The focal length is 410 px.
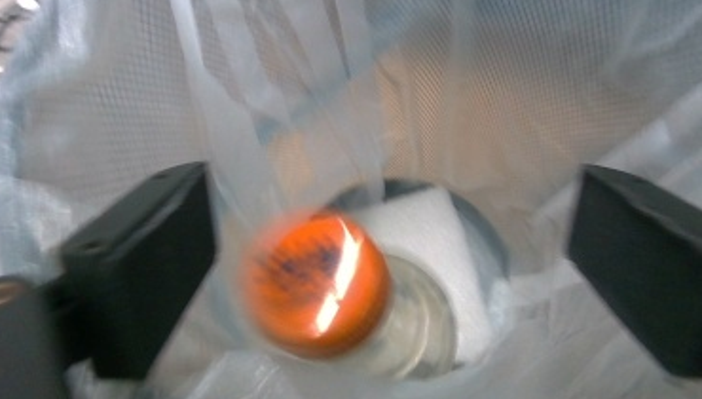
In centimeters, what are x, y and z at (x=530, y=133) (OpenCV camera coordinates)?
(12.7, -4.6, 28.6)

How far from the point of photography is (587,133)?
25.2 cm

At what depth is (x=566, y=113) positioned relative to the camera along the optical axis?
0.256 m

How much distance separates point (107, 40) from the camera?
0.494ft

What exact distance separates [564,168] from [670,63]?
10.2 centimetres

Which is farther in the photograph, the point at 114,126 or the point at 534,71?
the point at 534,71

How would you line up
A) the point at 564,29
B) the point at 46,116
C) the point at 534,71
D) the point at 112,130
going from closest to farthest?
1. the point at 46,116
2. the point at 112,130
3. the point at 564,29
4. the point at 534,71

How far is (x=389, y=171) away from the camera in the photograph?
36.2cm

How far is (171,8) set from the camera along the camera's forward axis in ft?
0.598

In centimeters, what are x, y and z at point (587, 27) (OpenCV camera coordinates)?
(12.7, -9.2, 21.3)

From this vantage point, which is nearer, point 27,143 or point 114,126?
point 27,143

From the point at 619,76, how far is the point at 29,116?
259 millimetres

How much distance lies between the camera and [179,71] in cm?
19.7

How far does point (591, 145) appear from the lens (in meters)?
0.252

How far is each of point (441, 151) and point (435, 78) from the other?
6.5cm

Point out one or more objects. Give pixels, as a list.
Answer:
- orange cap (315, 282)

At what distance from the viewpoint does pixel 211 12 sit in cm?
21.4

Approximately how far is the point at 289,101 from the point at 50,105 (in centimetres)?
17.9
